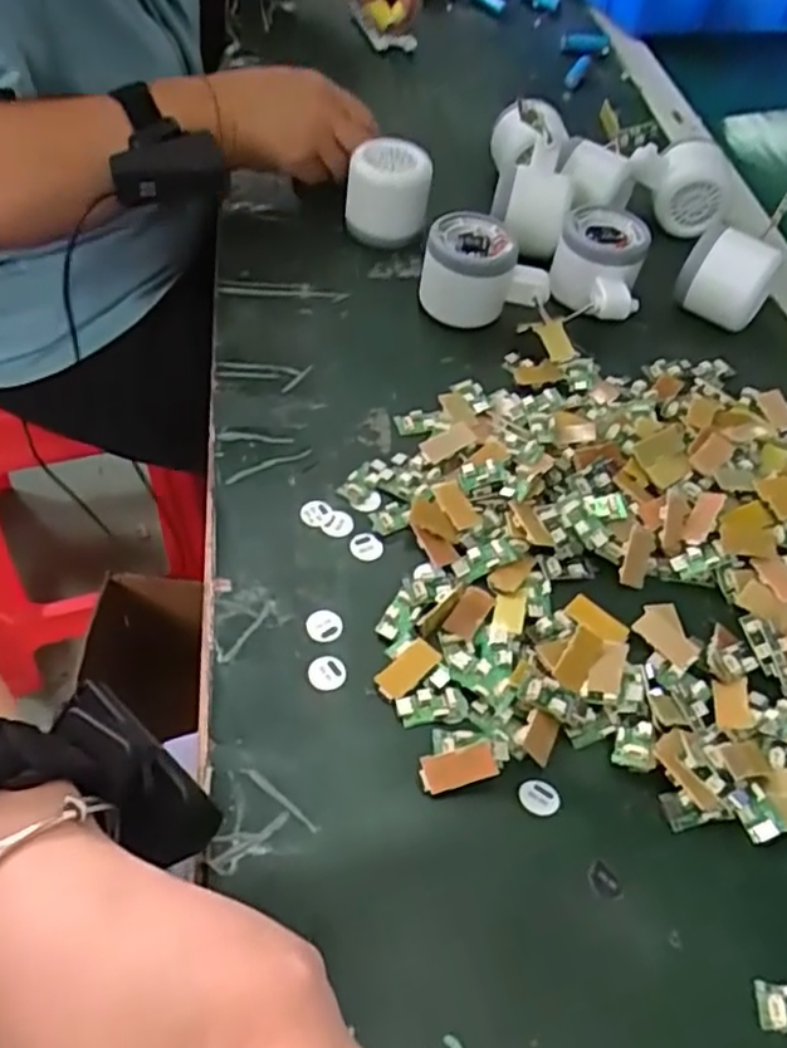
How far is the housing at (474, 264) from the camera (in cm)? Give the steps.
Endpoints: (468, 211), (468, 330)
Actual span ≈ 8.0 cm
Apparent span = 330 - 211 = 119 px
Focal length ≈ 810 px
Distance = focal length × actual span / apparent span = 810 × 8.0 / 119 = 54.5 cm
